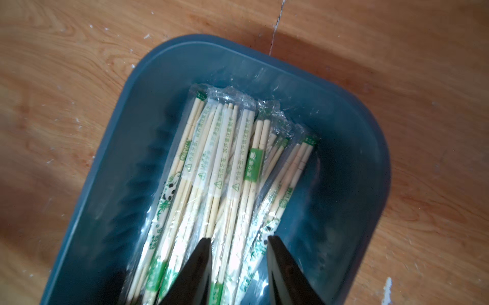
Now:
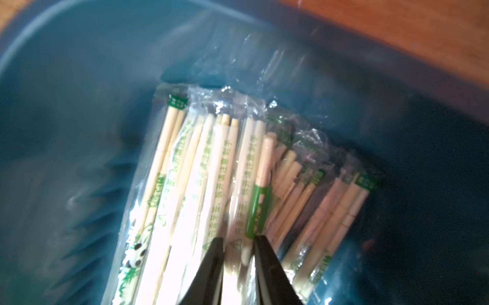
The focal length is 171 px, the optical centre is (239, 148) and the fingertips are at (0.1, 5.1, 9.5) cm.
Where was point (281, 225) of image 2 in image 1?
[264, 173]
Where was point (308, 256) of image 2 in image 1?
[279, 191]
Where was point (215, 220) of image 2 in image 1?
[223, 167]
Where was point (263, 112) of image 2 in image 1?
[252, 105]
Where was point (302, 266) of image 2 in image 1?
[275, 198]
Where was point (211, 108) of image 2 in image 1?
[221, 99]
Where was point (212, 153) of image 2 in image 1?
[221, 126]
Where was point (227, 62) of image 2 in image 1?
[231, 74]
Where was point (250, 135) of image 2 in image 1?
[246, 118]
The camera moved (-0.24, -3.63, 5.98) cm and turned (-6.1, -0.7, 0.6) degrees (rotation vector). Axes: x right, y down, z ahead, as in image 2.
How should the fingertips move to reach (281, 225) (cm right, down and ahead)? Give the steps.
Match in image 1: (264, 173)
Lens distortion: small
Corrected for the turn = (264, 173) rotated by (6.1, 0.7, -0.6) degrees = (266, 154)
Shift in y = 154 - 225 = -71 px
Pixels from centre = 154 - 148 = 6 px
Depth = (focal length * move down - pixels from centre * move ahead) / shift = (171 * (-3.63) - 6 * 5.98) / (-71) = (-620.73 - 35.88) / (-71) = -656.61 / (-71) = 9.2 cm
Right of the camera: about 2.3 cm
Down from the camera: about 3.9 cm
Offset = (right, down, depth) - fingertips = (2.3, 3.9, 9.2) - (0.1, 5.1, 9.5) = (2.2, -1.2, -0.3) cm
Between the fingers? maybe
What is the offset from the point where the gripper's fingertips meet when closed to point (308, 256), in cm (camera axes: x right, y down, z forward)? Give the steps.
Match in image 1: (279, 191)
Lens distortion: small
Corrected for the turn = (279, 191) rotated by (6.1, 0.7, -0.6) degrees = (281, 172)
Shift in y = 172 - 256 = -84 px
Pixels from centre = 172 - 148 = 24 px
Depth = (focal length * move down - pixels from centre * move ahead) / shift = (171 * (-3.63) - 24 * 5.98) / (-84) = (-620.73 - 143.52) / (-84) = -764.25 / (-84) = 9.1 cm
Right of the camera: about 3.7 cm
Down from the camera: about 5.3 cm
Offset = (right, down, depth) - fingertips = (3.7, 5.3, 9.1) - (0.1, 5.1, 9.5) = (3.6, 0.2, -0.4) cm
Between the fingers? maybe
